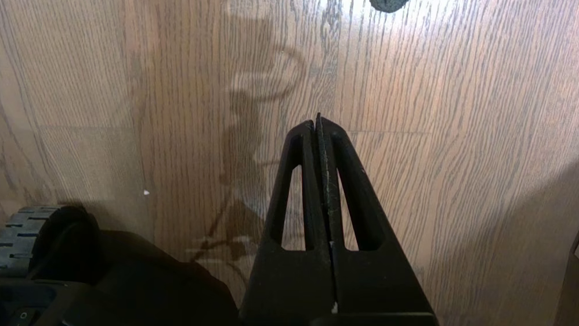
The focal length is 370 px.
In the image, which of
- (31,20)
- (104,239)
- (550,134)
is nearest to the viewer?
(31,20)

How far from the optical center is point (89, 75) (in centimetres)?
44.0

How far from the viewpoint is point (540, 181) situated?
500 millimetres

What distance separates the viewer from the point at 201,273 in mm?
573

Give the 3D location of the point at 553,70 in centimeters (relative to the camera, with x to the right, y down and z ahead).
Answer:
(31.0, -10.9, 43.4)

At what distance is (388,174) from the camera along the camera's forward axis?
49.7 cm

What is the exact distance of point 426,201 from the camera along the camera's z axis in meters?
0.517

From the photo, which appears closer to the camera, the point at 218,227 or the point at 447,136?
the point at 447,136

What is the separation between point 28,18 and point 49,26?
0.024 meters

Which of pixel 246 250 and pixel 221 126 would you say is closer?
pixel 221 126

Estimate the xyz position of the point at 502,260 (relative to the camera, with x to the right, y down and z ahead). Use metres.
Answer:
(0.315, 0.144, 0.561)

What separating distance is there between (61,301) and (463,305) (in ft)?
1.834

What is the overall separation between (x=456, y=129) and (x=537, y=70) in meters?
0.112

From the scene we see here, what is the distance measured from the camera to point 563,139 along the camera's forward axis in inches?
18.60

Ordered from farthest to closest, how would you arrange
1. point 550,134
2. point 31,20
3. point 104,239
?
1. point 104,239
2. point 550,134
3. point 31,20

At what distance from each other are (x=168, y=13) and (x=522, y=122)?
1.465ft

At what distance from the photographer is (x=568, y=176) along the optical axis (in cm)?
49.6

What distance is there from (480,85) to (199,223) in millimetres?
408

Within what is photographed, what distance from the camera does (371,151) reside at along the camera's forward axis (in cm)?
48.1

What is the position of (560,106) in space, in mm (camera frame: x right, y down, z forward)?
(330, -69, 453)

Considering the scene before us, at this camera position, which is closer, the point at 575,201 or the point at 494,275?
the point at 575,201

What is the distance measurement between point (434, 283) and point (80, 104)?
0.563m

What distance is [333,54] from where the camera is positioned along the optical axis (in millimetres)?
426
